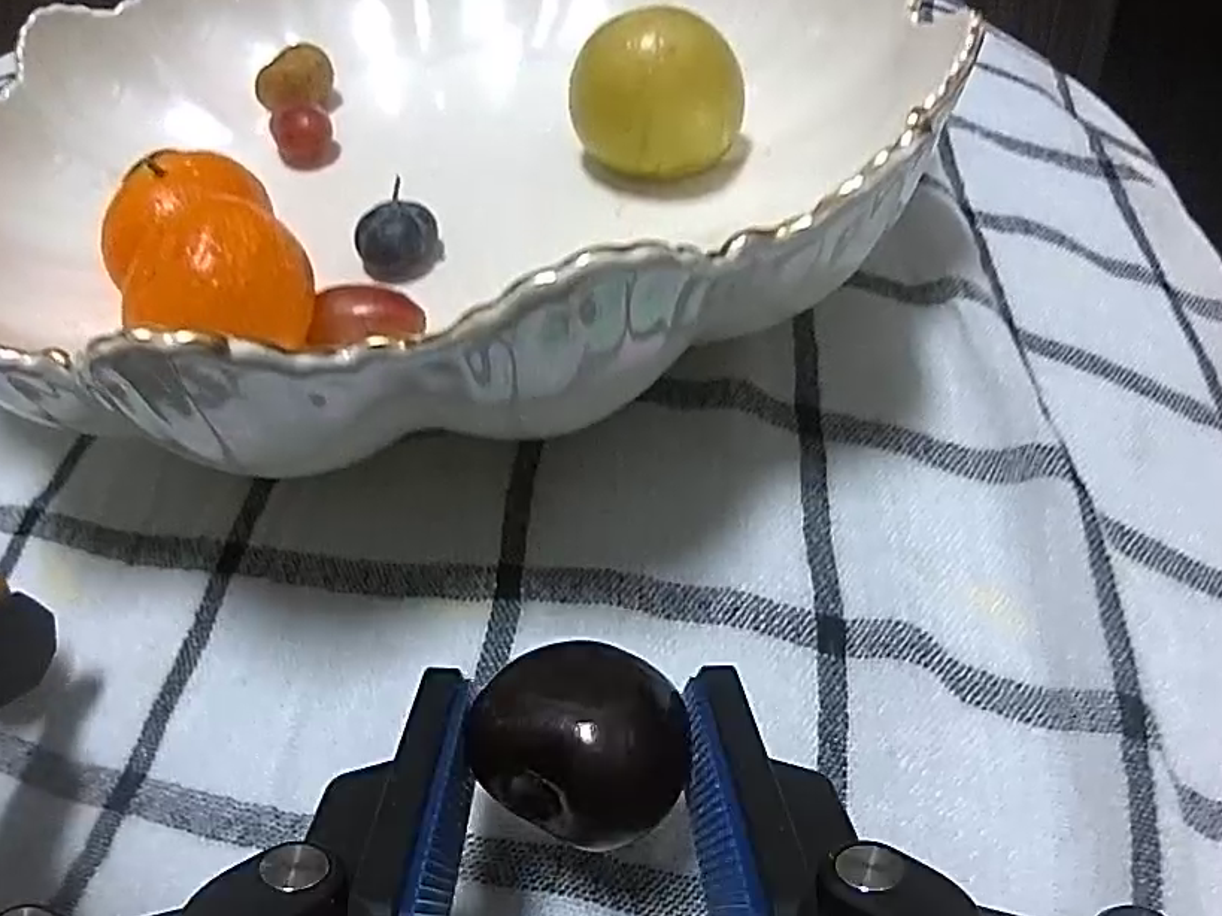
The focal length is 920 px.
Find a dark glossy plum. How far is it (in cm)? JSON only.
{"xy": [576, 743], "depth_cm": 10.5}
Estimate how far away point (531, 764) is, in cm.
10.6
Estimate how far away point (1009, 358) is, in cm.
18.8
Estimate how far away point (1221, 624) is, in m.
0.141
